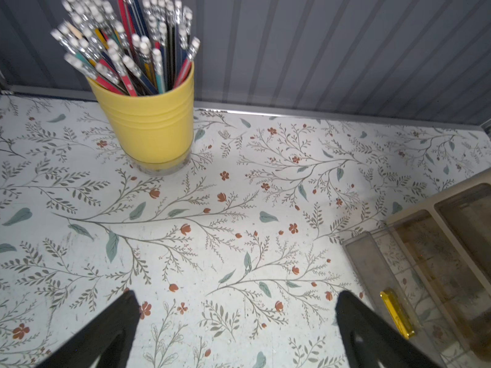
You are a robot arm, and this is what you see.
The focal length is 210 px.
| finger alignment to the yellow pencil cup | 9.3 centimetres to the left and 4.2 centimetres up |
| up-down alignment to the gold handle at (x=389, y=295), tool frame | 14.5 centimetres down |
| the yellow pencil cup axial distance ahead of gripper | 17.0 centimetres |
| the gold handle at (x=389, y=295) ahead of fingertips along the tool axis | 10.8 centimetres |
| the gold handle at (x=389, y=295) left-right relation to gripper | right |
